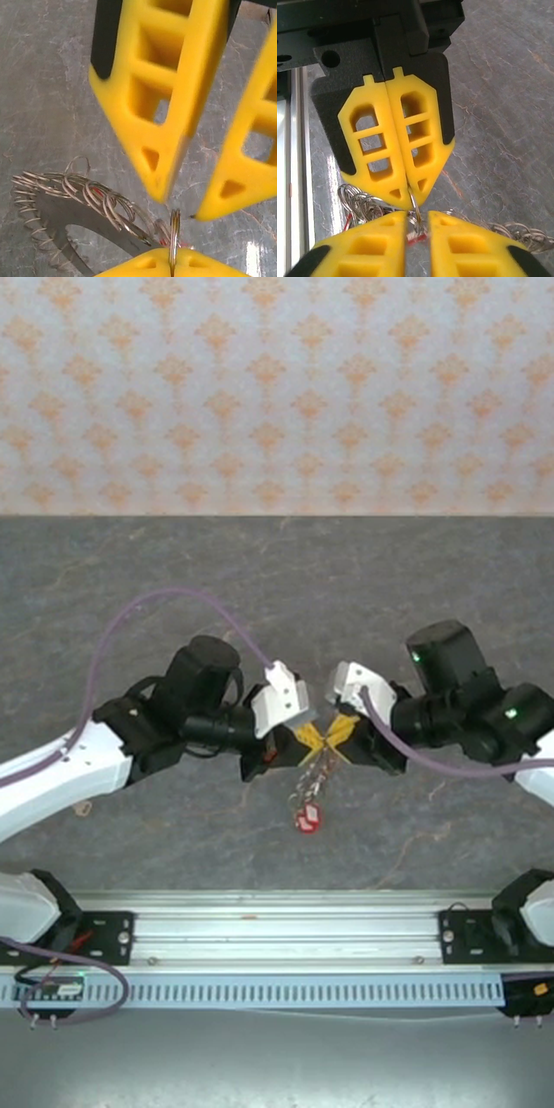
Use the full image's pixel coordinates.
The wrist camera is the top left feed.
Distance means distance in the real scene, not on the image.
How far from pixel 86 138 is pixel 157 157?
276 mm

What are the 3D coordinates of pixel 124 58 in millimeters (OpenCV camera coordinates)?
(-3, -18, 71)

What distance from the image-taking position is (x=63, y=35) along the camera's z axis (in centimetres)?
46.5

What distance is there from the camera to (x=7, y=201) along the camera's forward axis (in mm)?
296

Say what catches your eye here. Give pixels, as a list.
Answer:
- thin wire ring [174,237]
- toothed keyring [69,240]

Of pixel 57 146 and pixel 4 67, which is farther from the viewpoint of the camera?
pixel 4 67

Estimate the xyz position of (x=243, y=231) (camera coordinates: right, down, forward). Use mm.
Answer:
(105, 93, 286)

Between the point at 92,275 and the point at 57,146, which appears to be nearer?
the point at 92,275

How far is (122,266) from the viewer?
0.078 meters

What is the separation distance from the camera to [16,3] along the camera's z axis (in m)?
0.510

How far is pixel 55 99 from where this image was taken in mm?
383

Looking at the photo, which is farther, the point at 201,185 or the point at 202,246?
the point at 201,185

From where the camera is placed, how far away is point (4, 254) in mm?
265

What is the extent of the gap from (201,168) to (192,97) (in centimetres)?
27.2

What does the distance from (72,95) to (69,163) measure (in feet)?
0.344

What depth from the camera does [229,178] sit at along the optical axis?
2.72 inches

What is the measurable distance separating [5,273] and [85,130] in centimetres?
16.5

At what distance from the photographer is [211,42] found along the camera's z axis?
0.216 feet
